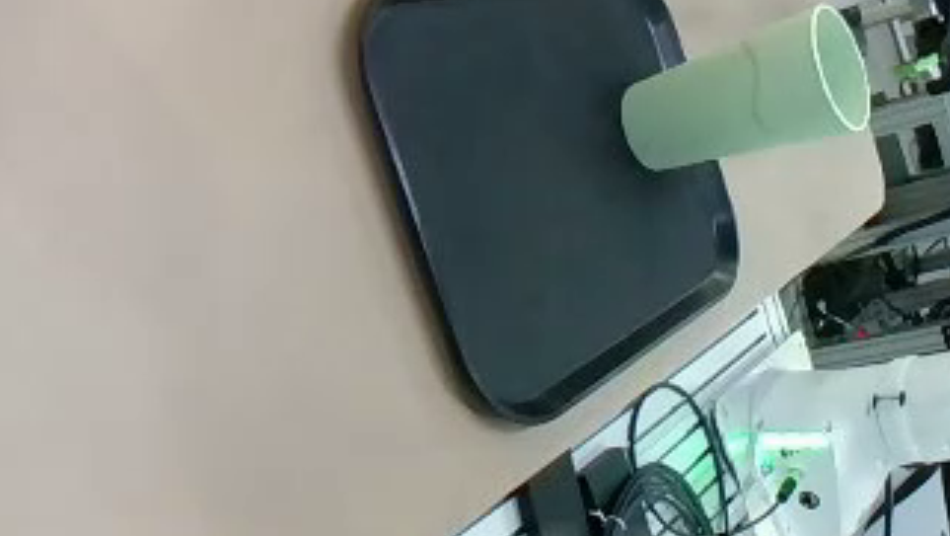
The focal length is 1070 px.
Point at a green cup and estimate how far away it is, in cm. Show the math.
Position in the image: (750, 102)
Opposite edges: (622, 112), (863, 63)
Size in pixels = sqrt((863 - 622)^2 + (112 - 63)^2) = 246 px
Actual size: about 17.3 cm
Depth = focal length * actual size / size in pixels = 1070 * 17.3 / 246 = 75.2 cm
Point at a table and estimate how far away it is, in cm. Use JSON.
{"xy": [105, 250], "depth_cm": 40.9}
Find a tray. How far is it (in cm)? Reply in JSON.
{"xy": [531, 176], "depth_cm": 65.5}
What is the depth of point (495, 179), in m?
0.625
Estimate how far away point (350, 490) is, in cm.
49.6
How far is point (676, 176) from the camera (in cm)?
79.8
